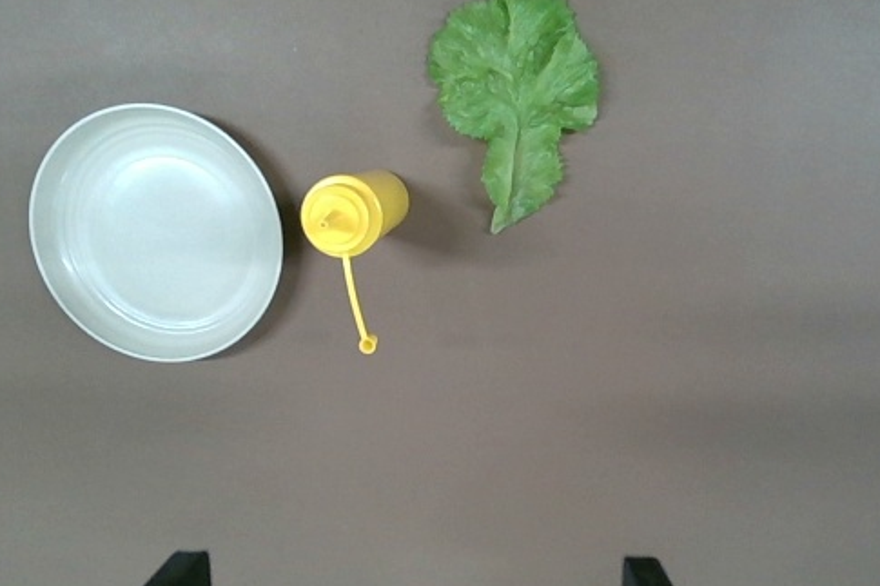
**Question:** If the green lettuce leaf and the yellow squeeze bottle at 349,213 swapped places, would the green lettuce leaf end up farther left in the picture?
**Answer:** yes

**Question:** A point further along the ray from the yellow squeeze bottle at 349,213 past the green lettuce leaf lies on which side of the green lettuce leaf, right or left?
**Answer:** right

